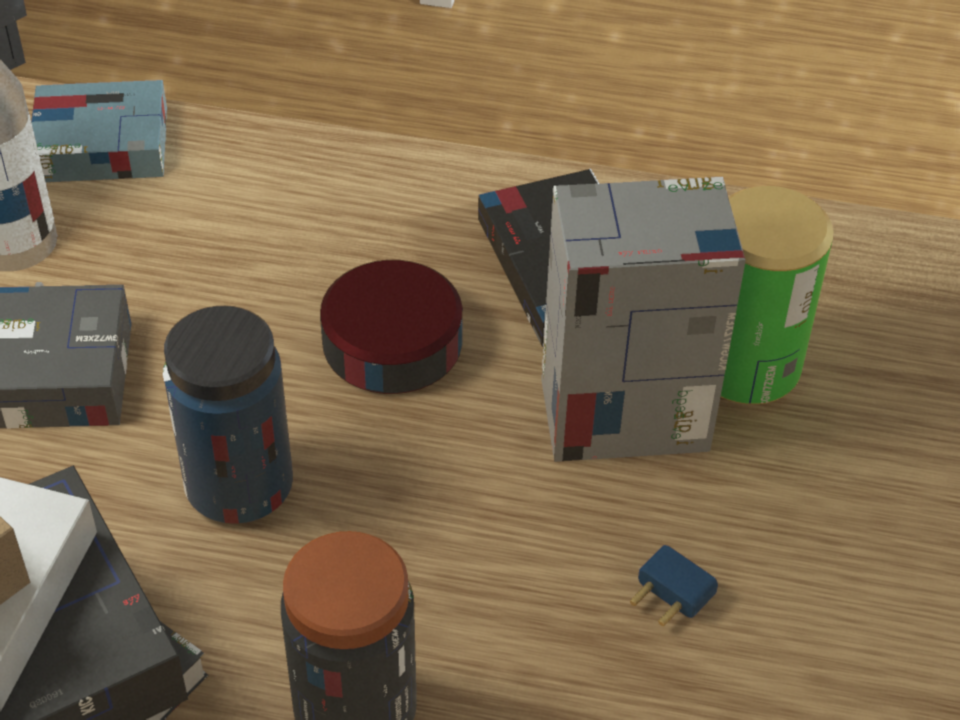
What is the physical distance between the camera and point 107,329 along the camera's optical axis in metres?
1.015

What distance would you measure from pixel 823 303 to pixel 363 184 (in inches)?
12.19

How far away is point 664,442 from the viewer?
39.22 inches

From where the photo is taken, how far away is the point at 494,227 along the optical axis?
1096 millimetres

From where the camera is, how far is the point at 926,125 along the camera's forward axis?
7.977 ft

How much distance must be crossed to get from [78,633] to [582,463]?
0.317 m

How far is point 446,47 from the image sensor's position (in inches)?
99.56

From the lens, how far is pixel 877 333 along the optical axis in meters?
1.071

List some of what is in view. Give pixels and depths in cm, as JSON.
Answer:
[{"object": "jar", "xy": [349, 630], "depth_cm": 78.7}, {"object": "box", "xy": [100, 130], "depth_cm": 114.5}]

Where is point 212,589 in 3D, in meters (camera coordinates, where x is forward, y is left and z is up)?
(0.940, 0.145, -0.124)

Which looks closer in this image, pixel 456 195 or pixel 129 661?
pixel 129 661

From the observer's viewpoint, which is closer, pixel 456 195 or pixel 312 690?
pixel 312 690

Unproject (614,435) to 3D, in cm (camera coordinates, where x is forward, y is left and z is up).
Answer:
(98.7, -7.6, -4.3)

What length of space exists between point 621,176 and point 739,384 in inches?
8.20

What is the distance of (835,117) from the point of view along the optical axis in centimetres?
244.0

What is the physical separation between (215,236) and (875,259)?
423 millimetres

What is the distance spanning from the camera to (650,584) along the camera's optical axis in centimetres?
93.5
